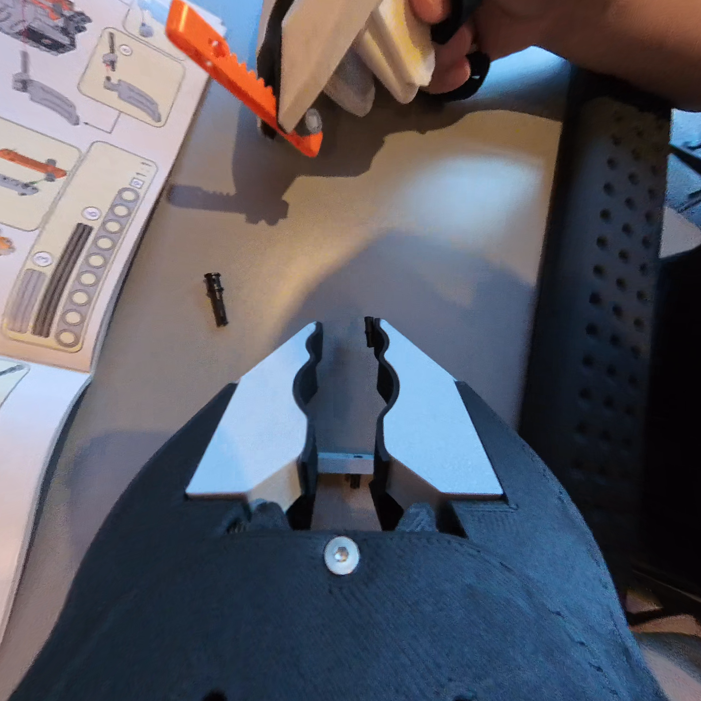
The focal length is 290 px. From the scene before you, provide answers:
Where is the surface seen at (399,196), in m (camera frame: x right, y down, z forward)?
(0.029, -0.093, 0.178)

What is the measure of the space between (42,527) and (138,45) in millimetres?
211

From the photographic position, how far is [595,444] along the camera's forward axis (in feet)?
0.612

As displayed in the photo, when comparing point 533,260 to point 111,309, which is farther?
point 533,260

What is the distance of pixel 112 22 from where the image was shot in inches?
5.19

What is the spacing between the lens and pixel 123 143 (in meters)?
0.130

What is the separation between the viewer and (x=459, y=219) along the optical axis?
0.629 feet

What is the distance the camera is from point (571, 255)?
19.9cm

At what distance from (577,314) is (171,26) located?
235 mm

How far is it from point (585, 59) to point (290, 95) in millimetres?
232

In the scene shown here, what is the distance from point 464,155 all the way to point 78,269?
22.2cm

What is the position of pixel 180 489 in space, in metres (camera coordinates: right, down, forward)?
(-0.037, 0.030, 0.065)

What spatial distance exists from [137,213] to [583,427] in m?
0.268

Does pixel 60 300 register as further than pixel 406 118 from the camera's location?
No

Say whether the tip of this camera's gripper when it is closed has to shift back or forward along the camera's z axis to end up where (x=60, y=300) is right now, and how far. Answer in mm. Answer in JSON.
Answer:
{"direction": "back", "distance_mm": 39}

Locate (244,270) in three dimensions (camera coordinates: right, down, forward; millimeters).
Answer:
(-53, -40, 146)

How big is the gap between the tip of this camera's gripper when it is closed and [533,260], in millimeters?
152

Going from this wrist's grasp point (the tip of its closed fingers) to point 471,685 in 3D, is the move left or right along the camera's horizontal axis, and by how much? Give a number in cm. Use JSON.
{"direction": "right", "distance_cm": 1.6}

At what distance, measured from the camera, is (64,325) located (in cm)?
11.4

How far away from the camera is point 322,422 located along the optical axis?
15.4 centimetres

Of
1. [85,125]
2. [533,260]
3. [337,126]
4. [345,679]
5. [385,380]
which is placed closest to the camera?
[345,679]

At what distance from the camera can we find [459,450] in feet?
0.237

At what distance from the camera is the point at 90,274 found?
117 mm

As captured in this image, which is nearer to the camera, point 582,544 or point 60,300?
point 582,544

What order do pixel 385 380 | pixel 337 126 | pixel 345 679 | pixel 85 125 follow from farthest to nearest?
pixel 337 126 > pixel 85 125 > pixel 385 380 > pixel 345 679

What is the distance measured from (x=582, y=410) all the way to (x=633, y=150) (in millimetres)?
203

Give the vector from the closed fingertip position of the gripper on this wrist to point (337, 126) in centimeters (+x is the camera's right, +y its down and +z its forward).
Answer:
(-0.7, -11.3, 1.5)
